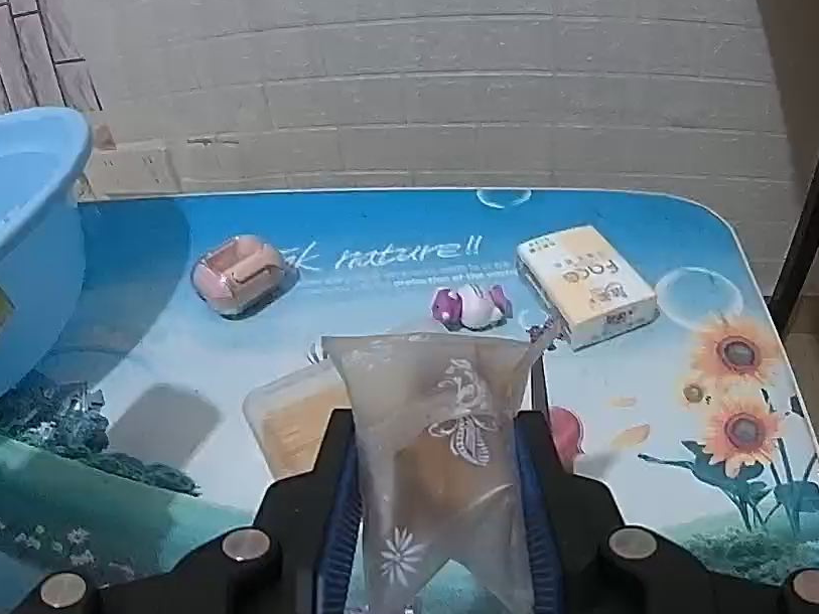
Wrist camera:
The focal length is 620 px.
Estimate how far from the lens the small purple toy at [468, 306] is.
Answer: approximately 293 mm
Which one is more in the foreground, the low table at [735, 482] or the yellow tissue pack at [584, 286]?
Answer: the low table
Quick check: the pink case at [237, 276] wider than 30 mm?
Answer: yes
